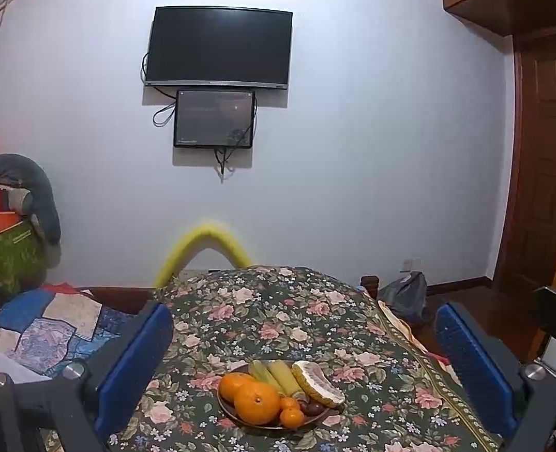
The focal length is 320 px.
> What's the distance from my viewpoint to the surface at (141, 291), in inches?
40.9 in
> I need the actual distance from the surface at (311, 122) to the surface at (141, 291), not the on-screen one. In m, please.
1.192 m
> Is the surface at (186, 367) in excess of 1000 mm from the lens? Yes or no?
No
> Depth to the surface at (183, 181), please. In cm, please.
159.2 cm
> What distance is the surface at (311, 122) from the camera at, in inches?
64.6 in
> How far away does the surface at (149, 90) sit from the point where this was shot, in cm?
144.7 cm
